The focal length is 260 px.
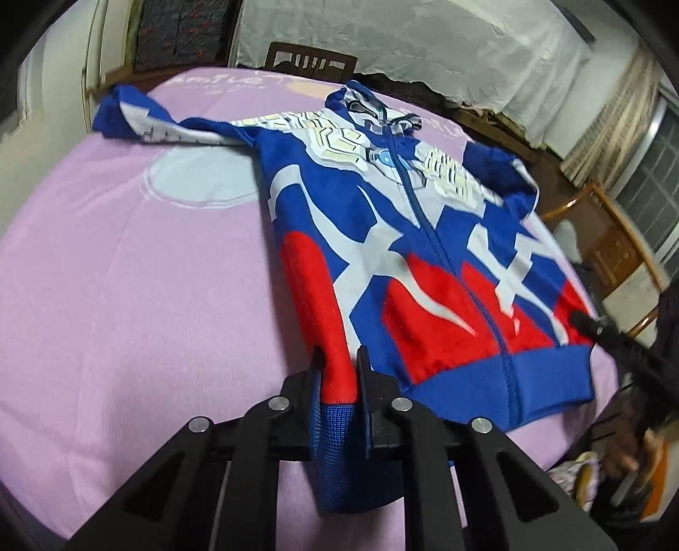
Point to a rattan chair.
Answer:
(611, 237)

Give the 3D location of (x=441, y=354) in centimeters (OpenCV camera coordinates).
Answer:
(5.3, 3.4, 12.6)

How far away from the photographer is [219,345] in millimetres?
137

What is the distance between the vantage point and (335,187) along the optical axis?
7.68 inches

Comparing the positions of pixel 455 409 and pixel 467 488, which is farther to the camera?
pixel 455 409

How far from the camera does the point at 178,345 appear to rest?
0.428 feet

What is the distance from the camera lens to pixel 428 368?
4.83 inches

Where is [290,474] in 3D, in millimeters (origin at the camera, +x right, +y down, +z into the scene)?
(-24, 90, 101)

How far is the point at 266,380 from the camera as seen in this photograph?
0.133 m

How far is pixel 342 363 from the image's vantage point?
10.2 centimetres

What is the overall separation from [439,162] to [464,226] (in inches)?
4.82

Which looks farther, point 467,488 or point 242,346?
point 242,346

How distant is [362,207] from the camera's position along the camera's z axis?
189mm

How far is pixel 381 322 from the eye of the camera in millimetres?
136

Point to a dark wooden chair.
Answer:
[312, 59]

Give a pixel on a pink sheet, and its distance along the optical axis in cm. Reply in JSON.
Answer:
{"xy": [127, 276], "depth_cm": 14.2}

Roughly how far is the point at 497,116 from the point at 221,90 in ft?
4.935

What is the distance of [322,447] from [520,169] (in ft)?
1.322

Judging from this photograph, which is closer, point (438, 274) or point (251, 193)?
point (438, 274)

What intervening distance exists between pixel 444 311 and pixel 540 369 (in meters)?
0.091
